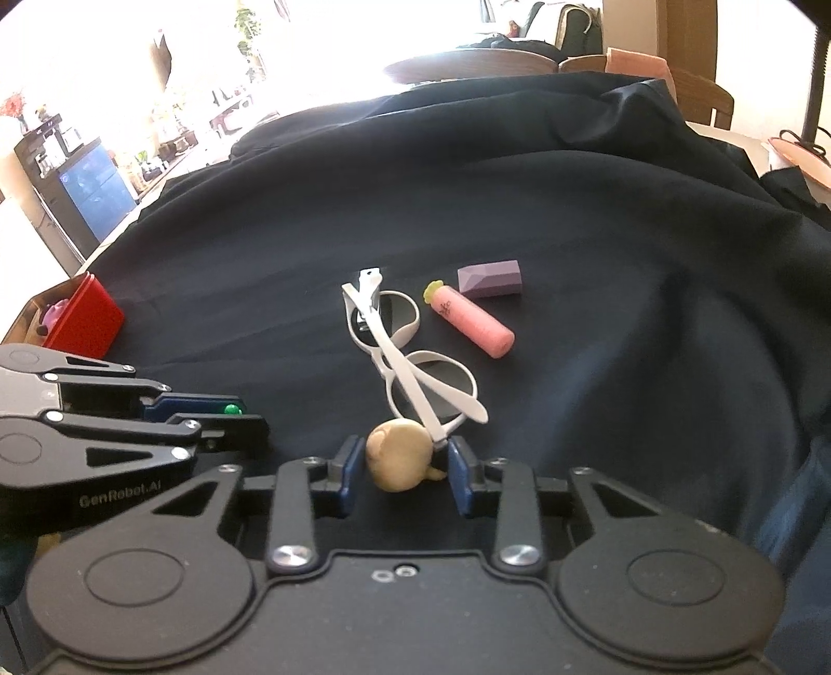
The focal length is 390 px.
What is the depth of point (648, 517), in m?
0.061
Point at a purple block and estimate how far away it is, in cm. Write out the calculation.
Position in the image: (486, 280)
Edge pixels: (458, 283), (520, 276)
Size in pixels = sqrt((520 - 458)^2 + (283 - 276)^2) = 62 px
Actual size ≈ 3.6 cm
Distance = focal length * actual size / size in pixels = 390 * 3.6 / 62 = 22.6 cm
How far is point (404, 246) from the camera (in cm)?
26.7
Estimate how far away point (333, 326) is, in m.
0.234
